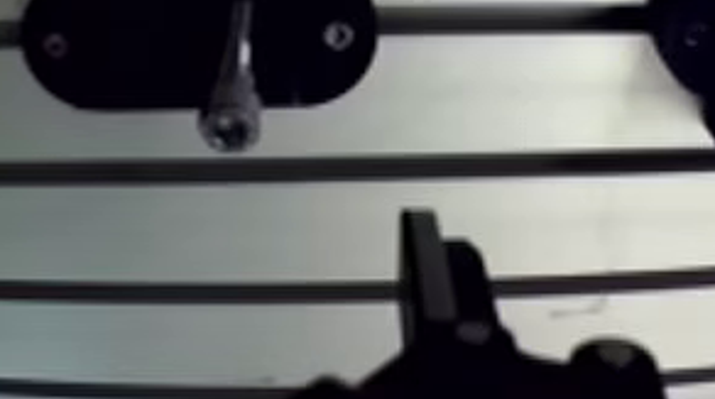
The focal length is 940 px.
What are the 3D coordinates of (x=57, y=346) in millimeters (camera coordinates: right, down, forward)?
(-112, 56, 338)

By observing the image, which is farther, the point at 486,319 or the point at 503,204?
the point at 503,204

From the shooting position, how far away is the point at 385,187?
30.1cm

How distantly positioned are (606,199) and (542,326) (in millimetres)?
57

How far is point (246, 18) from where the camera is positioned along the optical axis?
0.814 ft

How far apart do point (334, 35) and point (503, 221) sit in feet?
0.297

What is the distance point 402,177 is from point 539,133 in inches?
1.81

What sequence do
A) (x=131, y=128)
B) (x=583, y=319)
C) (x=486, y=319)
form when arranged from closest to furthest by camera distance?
(x=486, y=319) → (x=131, y=128) → (x=583, y=319)

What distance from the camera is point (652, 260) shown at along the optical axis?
0.318 metres

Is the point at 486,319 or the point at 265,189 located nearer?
the point at 486,319

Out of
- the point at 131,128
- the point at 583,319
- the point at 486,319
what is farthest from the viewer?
the point at 583,319

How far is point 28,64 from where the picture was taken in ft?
0.863

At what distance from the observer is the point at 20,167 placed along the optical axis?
0.300m

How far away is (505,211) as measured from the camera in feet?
1.006

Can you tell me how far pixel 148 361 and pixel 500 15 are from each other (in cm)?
17.9

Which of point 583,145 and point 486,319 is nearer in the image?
point 486,319

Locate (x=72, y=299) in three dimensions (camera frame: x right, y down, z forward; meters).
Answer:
(-0.102, 0.037, 0.327)

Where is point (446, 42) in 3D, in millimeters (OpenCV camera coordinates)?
(26, -46, 273)

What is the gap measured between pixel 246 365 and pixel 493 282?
0.095m

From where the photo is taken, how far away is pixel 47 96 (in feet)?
0.922

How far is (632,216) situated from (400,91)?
0.092m

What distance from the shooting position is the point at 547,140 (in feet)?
0.954

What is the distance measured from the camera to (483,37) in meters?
0.272
